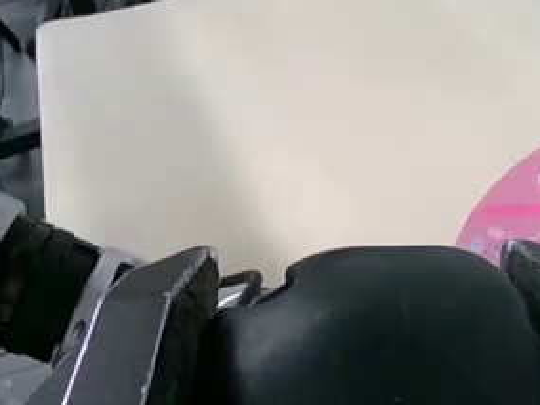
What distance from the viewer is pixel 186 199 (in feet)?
1.850

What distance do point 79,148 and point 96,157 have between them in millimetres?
24

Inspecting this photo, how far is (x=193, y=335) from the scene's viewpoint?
0.084 metres

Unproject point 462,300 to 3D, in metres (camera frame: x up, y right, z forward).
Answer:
(-0.010, 0.020, 0.078)

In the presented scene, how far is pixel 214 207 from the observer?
1.809ft

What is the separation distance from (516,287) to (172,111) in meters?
0.583

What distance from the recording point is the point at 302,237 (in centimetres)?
51.2

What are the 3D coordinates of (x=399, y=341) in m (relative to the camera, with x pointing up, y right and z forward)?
(-0.014, 0.013, 0.074)

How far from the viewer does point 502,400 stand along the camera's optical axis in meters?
0.070

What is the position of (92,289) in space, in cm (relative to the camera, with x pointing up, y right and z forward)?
(-3.7, -7.6, 32.3)

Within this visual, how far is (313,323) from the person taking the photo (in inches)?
3.03

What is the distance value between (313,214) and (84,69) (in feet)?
1.068

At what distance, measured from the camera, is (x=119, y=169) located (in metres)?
0.603

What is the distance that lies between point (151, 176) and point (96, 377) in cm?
52.9

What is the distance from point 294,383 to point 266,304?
0.014m

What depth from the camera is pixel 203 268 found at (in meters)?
0.091

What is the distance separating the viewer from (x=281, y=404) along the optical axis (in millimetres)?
71
